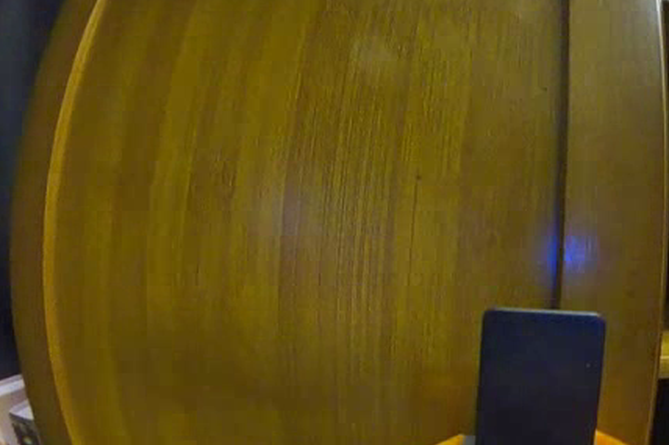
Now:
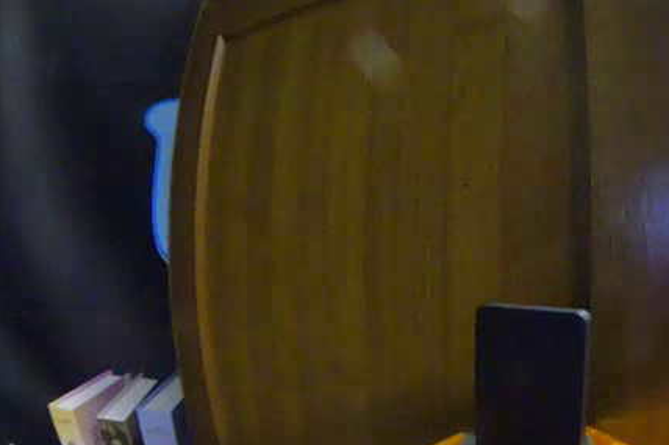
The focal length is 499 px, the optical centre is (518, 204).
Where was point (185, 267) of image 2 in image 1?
[30, 247]
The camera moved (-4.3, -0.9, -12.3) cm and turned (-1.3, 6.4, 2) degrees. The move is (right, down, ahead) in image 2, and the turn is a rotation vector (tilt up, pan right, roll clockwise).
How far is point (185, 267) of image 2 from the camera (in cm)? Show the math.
In image 1: (30, 247)
Lens distortion: too large to triangulate
Depth by eye: about 23.2 cm
